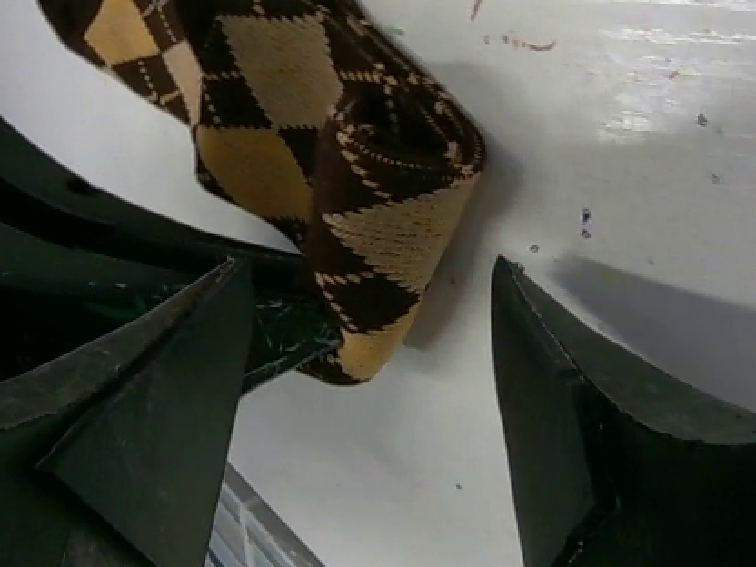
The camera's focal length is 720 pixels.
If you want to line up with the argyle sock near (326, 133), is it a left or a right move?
left
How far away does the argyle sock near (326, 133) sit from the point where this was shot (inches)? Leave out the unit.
6
